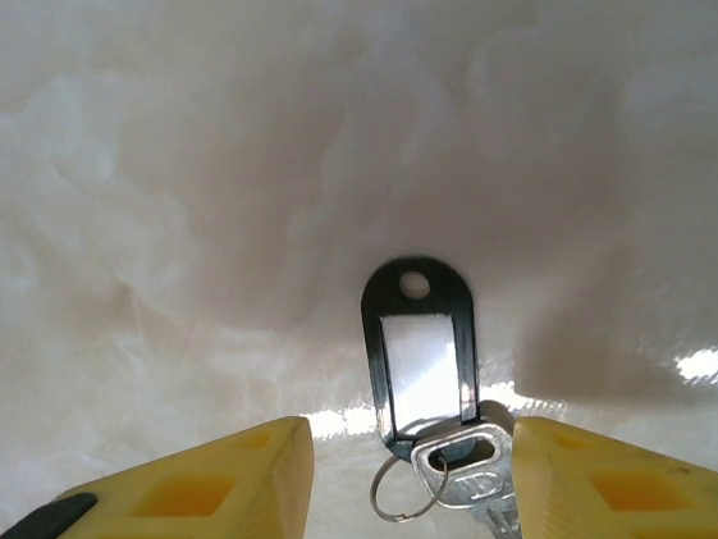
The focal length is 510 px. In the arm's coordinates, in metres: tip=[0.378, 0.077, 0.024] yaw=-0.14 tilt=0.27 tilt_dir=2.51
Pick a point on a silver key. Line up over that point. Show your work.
Silver key: pixel (479, 488)
Going straight down, the gripper lands at: (428, 399)
Gap right in the picture ≈ 0.011 m
Gap up in the picture ≈ -0.024 m
Picture right, in the arm's axes = (cos(yaw), sin(yaw)) = (cos(-0.14), sin(-0.14)) = (0.990, -0.140)
Picture up, in the arm's axes = (-sin(yaw), cos(yaw)) = (0.140, 0.990)
Move = gap right * picture right + gap up * picture up = 0.011 * (0.990, -0.140) + (-0.024) * (0.140, 0.990) = (0.008, -0.025) m
New position = tip + move = (0.378, 0.077) + (0.008, -0.025) = (0.386, 0.052) m
Distance to move = sqrt(0.008^2 + (-0.025)^2) = 0.026 m
Lined up before the move (within 0.02 m)? 0.026 >= 0.02, so no
